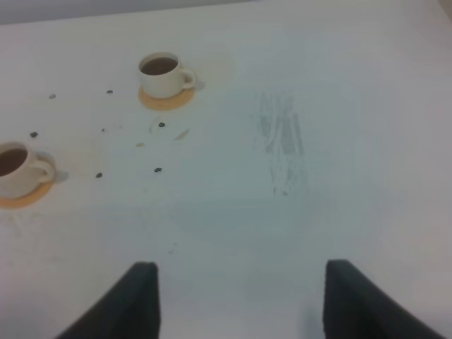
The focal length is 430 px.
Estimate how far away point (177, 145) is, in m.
0.50
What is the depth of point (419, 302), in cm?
35.7
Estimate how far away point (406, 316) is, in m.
0.09
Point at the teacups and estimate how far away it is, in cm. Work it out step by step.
Position in the image: (18, 170)
Endpoints: (27, 147), (27, 195)
Size in the image = 195 - 147 = 48 px
Actual size ≈ 5.0 cm
Depth = focal length * actual size / size in the image = 430 * 5.0 / 48 = 44.8 cm
